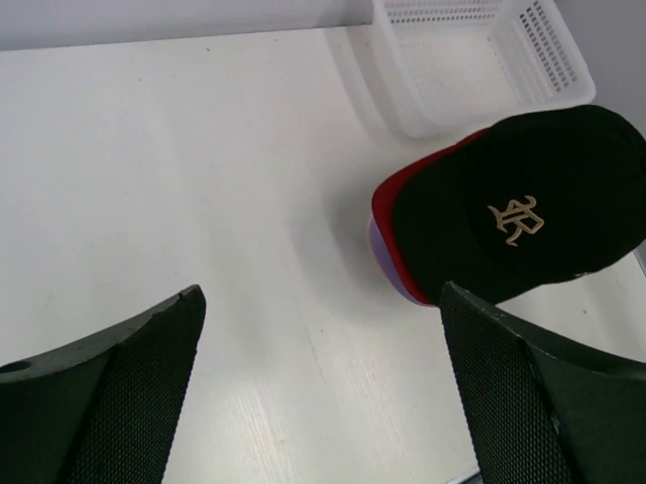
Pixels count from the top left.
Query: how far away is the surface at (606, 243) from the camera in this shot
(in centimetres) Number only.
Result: 36.7
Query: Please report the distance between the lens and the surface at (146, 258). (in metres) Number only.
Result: 0.469
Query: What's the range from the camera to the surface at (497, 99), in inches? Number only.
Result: 26.9
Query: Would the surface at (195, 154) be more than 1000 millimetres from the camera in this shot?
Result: nope
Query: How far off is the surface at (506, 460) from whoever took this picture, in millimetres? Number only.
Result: 96
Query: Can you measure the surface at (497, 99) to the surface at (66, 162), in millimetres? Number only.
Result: 669
